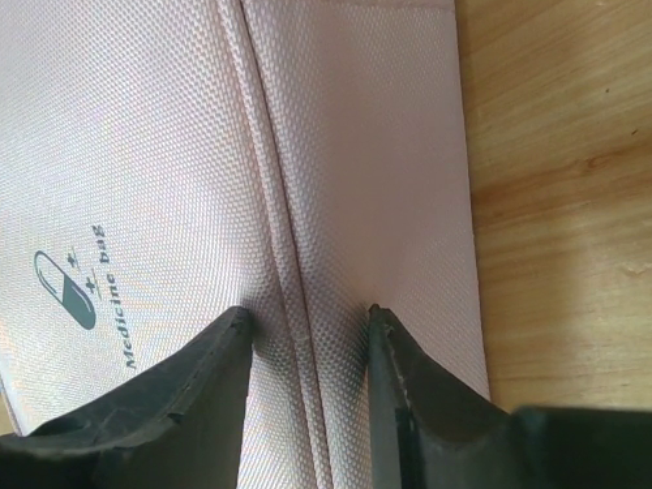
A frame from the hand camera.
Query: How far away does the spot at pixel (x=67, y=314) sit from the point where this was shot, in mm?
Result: I'd estimate 209 mm.
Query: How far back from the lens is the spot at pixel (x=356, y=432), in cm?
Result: Looks like 14.0 cm.
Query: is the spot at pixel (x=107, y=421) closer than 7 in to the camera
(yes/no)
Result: yes
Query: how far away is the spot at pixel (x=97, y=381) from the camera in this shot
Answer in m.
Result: Maybe 0.209 m.
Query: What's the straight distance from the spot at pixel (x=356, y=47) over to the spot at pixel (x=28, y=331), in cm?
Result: Roughly 19.0 cm.
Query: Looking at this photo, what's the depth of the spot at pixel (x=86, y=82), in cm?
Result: Close to 15.5 cm.
